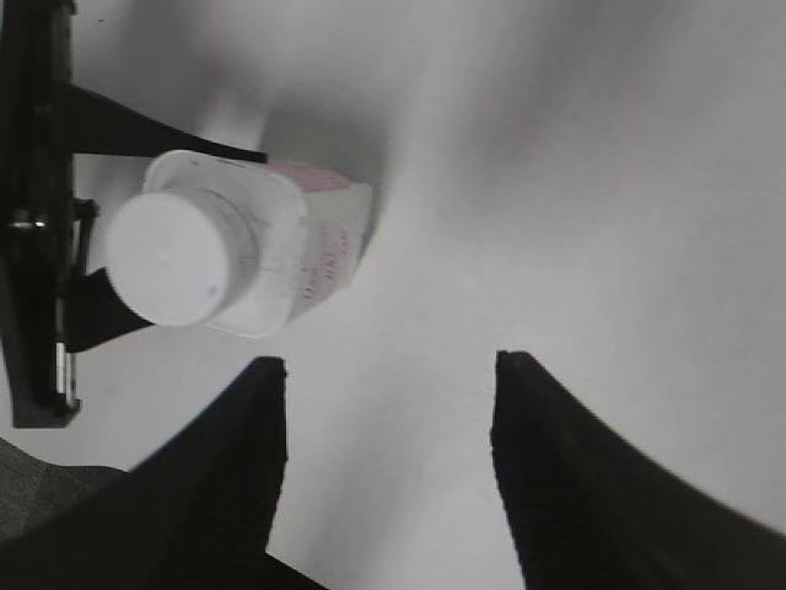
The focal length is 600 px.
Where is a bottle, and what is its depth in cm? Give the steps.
Position in the image: (301, 252)
Endpoints: (224, 330), (245, 162)
Size in the image = sqrt((245 - 224)**2 + (330 - 162)**2) = 169 px
True size ~ 5.5 cm
Depth = focal length * true size / size in the image = 600 * 5.5 / 169 = 19.5 cm
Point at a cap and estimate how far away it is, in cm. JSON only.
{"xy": [170, 255], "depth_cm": 17.0}
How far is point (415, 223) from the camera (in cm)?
27.9
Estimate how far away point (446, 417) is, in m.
0.296
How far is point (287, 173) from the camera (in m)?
0.205
